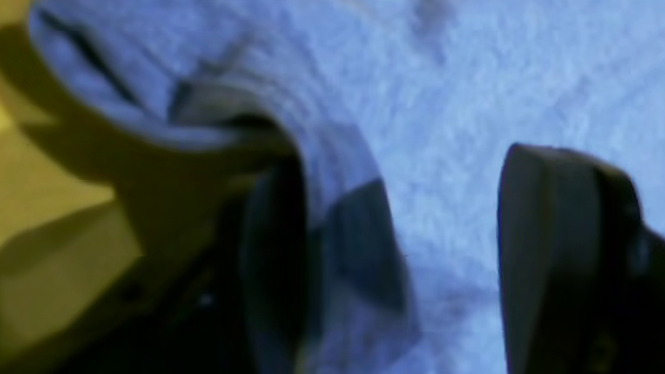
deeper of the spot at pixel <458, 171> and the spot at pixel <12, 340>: The spot at pixel <458, 171>
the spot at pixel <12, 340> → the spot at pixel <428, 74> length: 121 millimeters
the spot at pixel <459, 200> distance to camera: 184 millimeters
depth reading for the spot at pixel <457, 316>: 171 millimeters
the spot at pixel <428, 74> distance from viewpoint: 185 millimeters
